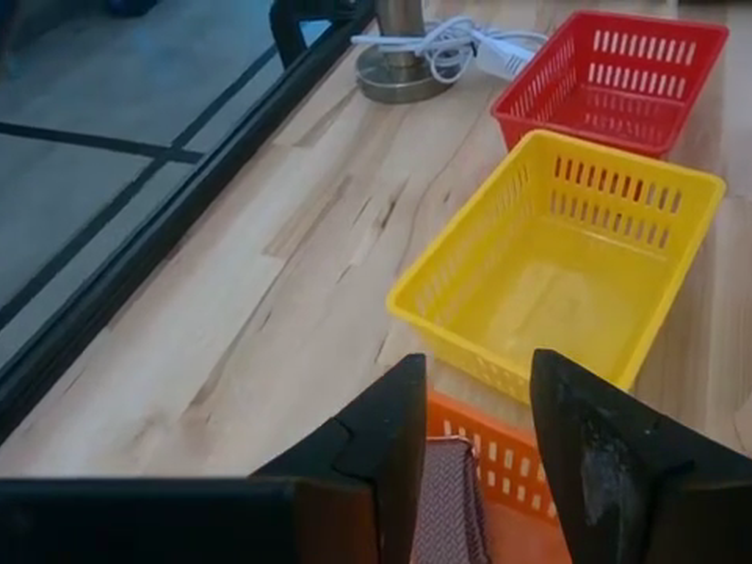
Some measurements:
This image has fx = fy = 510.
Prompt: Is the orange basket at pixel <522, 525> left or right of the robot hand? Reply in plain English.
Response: The lateral correction needed for the orange basket at pixel <522, 525> is to the right.

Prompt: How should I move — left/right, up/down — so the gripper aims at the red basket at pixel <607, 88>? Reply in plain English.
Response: Pointing the fingers straight at the red basket at pixel <607, 88> calls for a shift of 12.7 cm right and 6.7 cm up.

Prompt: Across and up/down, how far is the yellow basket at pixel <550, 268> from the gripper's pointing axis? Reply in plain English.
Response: Aligning the claw with the yellow basket at pixel <550, 268> in the gripper's frame takes 5.8 cm right and 3.9 cm down.

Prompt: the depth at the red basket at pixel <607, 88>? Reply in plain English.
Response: The z-distance from the camera to the red basket at pixel <607, 88> is 41.3 cm.

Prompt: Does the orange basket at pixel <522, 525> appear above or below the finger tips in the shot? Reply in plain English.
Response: The orange basket at pixel <522, 525> appears below the finger tips in the shot.

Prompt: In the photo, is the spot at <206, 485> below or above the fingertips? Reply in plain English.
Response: In the photo, the spot at <206, 485> is below the fingertips.

